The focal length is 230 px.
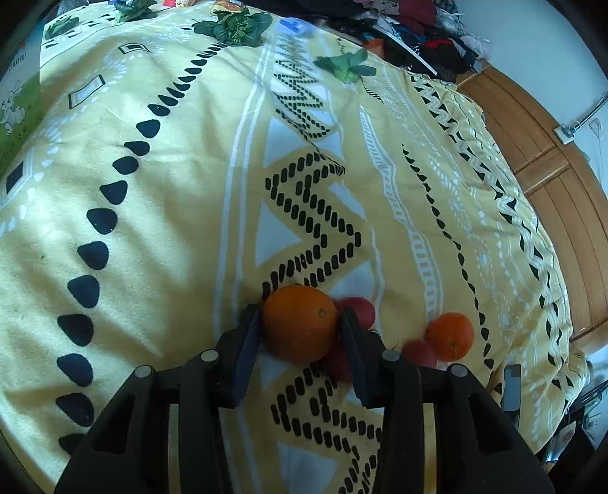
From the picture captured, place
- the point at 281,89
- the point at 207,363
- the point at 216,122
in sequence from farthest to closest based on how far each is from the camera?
1. the point at 281,89
2. the point at 216,122
3. the point at 207,363

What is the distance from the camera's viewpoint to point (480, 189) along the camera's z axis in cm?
38.3

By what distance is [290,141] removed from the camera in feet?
0.505

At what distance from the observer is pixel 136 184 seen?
0.324ft

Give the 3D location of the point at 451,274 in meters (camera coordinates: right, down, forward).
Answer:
(0.147, 0.021, 0.198)

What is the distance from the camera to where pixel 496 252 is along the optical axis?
0.965 feet

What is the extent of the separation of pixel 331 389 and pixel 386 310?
0.064m

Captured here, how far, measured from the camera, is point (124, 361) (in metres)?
0.067

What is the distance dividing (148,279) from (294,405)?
9.1cm

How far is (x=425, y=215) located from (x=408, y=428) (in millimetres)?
243

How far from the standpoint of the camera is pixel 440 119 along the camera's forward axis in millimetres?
545

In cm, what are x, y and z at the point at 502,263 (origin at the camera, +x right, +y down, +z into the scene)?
(34.1, 1.7, 29.4)

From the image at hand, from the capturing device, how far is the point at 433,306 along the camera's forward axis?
169mm

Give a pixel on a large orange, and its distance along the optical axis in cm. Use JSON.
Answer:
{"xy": [300, 323], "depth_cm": 9.9}

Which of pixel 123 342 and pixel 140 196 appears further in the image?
pixel 140 196

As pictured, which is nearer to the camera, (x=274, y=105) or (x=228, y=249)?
(x=228, y=249)

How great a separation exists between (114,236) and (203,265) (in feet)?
0.159

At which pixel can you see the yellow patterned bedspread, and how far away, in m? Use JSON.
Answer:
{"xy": [151, 208], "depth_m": 0.100}

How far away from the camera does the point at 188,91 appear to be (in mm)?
141
